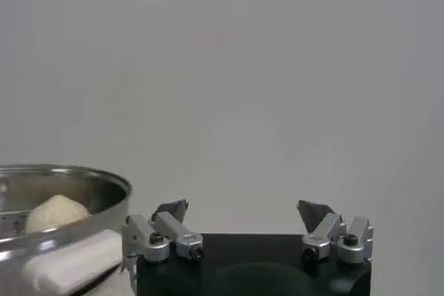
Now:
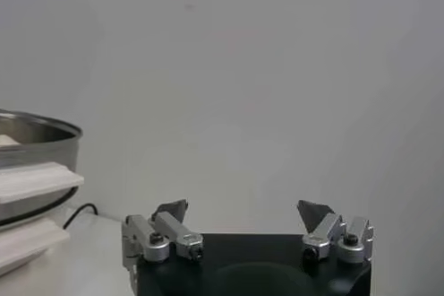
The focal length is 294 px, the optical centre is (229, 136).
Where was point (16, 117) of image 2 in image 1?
[70, 171]
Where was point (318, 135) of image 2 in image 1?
[374, 165]
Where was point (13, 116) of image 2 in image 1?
[67, 170]
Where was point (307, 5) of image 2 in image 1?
[350, 28]
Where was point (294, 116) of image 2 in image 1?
[345, 145]
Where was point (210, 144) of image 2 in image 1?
[257, 180]
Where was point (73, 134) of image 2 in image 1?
[123, 191]
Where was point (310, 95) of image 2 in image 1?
[361, 122]
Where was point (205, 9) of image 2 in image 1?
[241, 42]
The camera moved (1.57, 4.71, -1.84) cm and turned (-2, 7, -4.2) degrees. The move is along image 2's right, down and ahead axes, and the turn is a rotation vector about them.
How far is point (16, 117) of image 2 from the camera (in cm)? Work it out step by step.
In image 1: (70, 171)
Lens distortion: small
With the camera's turn undone = (70, 171) rotated by (2, -7, 4.2) degrees = (19, 149)
Shift in y = 149 - 117 = 32 px
Pixels from centre = 149 - 136 = 13 px
Depth = (focal length · move down - pixels from centre · move ahead) / shift = (294 · 4.71 - 13 · (-1.84)) / 32 = (1384.74 - (-23.92)) / 32 = 1408.66 / 32 = 44.0 cm
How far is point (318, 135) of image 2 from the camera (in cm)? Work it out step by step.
In image 1: (374, 165)
Lens distortion: small
With the camera's turn undone = (374, 165) rotated by (2, -7, 4.2) degrees = (329, 162)
Shift in y = 162 - 135 = 27 px
Pixels from centre = 162 - 136 = 26 px
Depth = (focal length · move down - pixels from centre · move ahead) / shift = (294 · 4.71 - 26 · (-1.84)) / 27 = (1384.74 - (-47.84)) / 27 = 1432.58 / 27 = 53.1 cm
